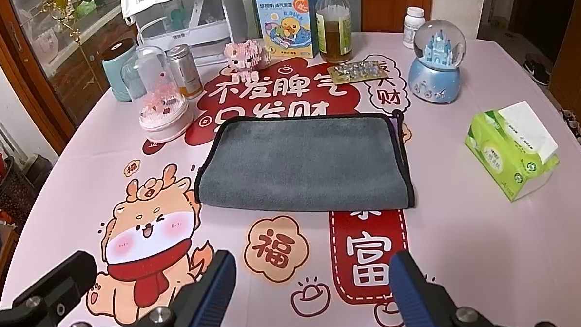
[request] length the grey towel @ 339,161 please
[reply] Best guess, 0.301 metres.
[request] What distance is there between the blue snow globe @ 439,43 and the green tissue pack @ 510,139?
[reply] Looks like 0.214 metres.
